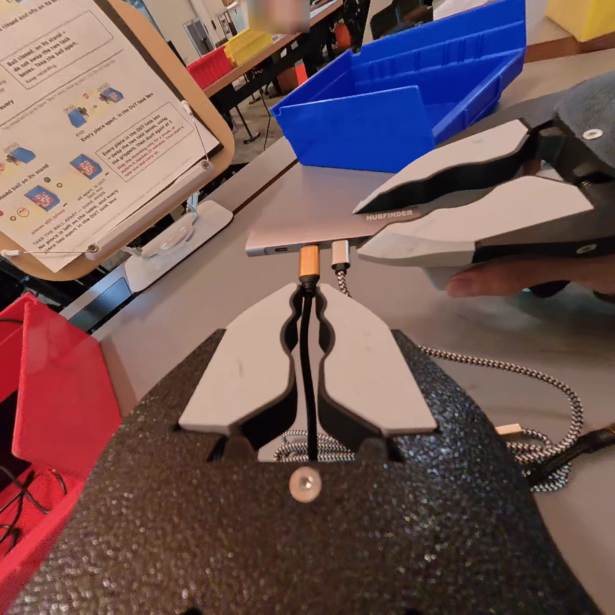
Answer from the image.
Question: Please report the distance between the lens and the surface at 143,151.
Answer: 356 millimeters

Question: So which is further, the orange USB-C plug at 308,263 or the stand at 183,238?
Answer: The stand

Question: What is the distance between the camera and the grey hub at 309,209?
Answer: 396 millimeters

